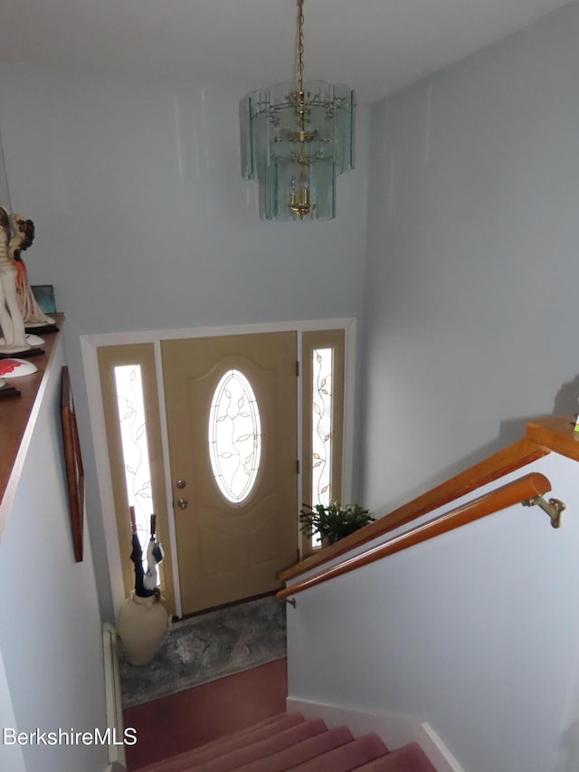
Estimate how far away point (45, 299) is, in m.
2.627
